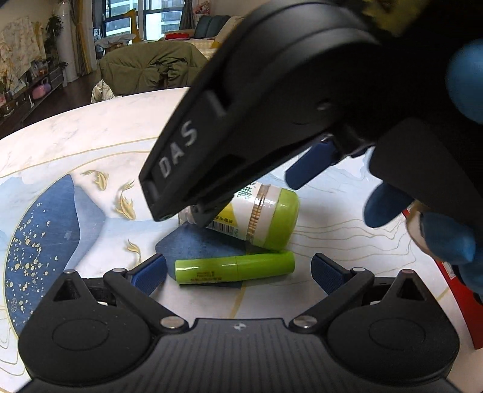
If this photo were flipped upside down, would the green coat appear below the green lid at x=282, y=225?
yes
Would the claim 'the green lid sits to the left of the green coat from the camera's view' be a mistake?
yes
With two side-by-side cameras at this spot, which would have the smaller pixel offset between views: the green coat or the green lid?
the green coat
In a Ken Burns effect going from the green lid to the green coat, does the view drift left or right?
left
